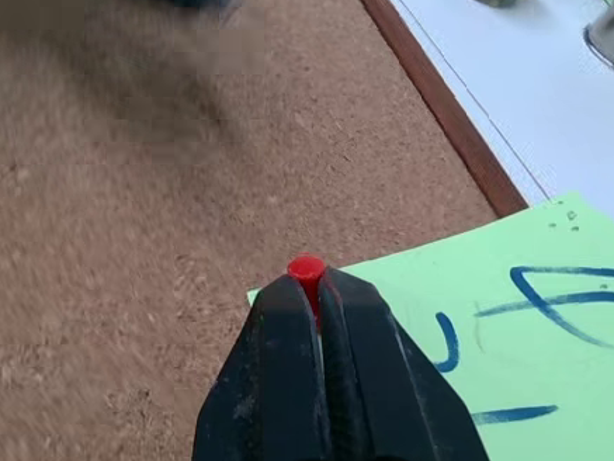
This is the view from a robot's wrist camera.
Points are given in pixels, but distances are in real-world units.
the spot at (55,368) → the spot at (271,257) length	77 millimeters
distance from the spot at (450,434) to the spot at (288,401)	19 millimeters
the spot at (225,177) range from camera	203 millimeters
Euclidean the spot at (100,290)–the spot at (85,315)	9 millimeters
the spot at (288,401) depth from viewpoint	66 millimeters
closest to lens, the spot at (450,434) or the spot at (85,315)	The spot at (450,434)
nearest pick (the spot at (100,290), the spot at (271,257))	The spot at (100,290)
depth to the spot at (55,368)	145 millimeters
